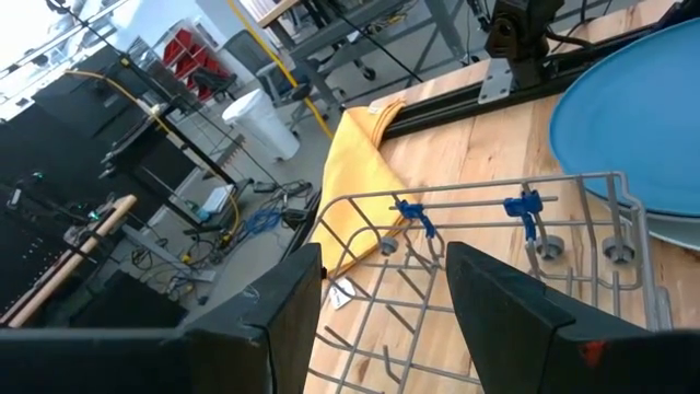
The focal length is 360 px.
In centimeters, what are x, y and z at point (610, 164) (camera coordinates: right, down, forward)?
(26.9, -3.7, 36.6)

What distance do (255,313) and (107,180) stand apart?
311.9cm

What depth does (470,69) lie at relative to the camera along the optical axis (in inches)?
27.57

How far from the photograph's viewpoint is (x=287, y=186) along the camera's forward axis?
9.469ft

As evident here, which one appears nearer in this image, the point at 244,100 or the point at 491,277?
the point at 491,277

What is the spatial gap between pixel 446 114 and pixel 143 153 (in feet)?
8.464

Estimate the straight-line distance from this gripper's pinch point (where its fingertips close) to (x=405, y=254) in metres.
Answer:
0.371

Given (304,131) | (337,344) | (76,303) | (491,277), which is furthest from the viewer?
(304,131)

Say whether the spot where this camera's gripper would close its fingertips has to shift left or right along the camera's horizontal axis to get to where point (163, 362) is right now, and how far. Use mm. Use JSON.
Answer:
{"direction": "left", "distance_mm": 30}

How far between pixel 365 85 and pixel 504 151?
3018 mm

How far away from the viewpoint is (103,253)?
214.8 cm

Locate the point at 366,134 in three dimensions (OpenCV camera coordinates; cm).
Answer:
(2.9, -13.8, 73.7)

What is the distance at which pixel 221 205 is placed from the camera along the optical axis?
2.991m

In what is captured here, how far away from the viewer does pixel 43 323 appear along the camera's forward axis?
1903 mm

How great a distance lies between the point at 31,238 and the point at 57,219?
35.0 cm

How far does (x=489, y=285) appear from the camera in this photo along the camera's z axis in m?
0.080

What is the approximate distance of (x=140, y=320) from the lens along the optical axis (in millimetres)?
2218

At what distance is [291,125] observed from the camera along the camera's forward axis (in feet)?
11.840

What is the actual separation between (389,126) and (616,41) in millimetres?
375

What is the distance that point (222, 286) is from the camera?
238.5 cm

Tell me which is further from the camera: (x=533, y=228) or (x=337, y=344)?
(x=337, y=344)

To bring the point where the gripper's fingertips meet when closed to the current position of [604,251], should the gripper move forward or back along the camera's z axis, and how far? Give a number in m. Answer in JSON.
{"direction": "forward", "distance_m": 0.216}

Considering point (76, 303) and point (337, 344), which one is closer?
point (337, 344)

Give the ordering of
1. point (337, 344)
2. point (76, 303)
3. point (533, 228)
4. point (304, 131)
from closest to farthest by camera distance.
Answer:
point (533, 228), point (337, 344), point (76, 303), point (304, 131)

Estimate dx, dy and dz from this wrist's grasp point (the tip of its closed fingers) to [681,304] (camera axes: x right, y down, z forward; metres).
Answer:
(0.242, 0.061, 0.160)

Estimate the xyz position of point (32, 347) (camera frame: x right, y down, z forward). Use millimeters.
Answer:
(-32, 15, 36)

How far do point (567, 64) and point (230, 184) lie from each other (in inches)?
119.30
